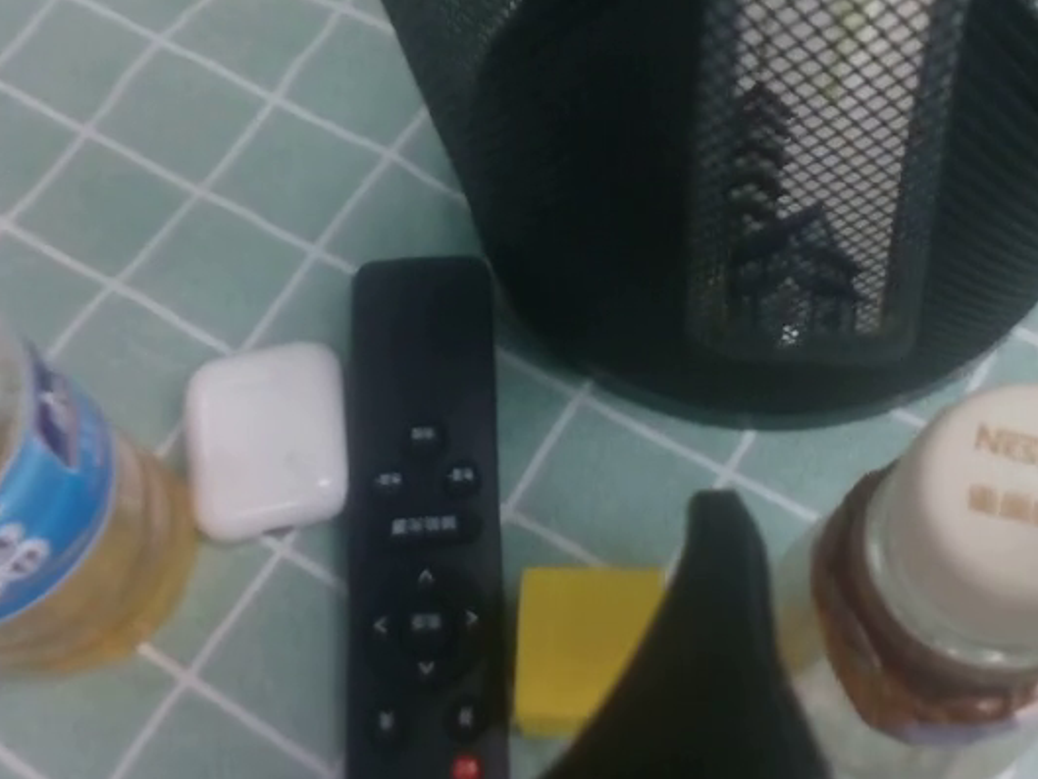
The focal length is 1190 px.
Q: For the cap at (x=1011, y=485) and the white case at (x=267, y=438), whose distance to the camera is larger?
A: white case
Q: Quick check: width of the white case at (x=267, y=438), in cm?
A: 4.4
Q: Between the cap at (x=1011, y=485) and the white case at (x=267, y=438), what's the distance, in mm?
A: 228
